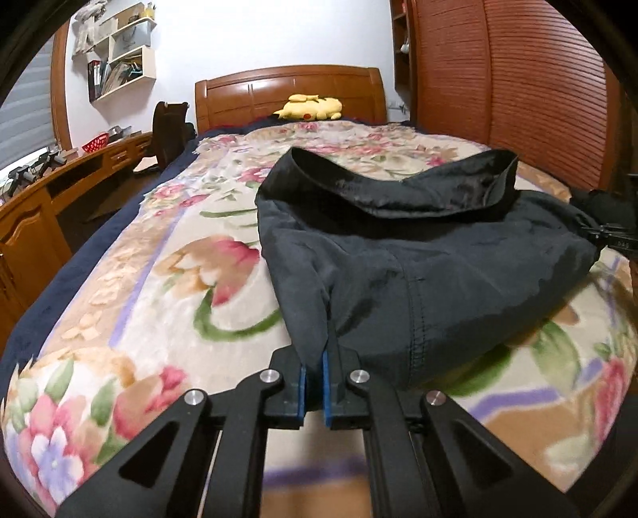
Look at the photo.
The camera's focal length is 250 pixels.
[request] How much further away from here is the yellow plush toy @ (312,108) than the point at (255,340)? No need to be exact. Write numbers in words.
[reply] One thousand one hundred ninety-six millimetres.
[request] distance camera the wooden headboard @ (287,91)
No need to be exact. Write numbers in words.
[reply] One thousand four hundred seventy-nine millimetres.
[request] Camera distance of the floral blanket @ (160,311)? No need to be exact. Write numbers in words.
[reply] Two hundred thirty-three millimetres.
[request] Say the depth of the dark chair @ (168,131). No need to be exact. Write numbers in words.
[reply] Nine hundred sixty-six millimetres.
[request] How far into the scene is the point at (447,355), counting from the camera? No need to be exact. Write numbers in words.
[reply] One hundred eighteen millimetres.
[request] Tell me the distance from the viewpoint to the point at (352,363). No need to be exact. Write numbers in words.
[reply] Eighty millimetres.
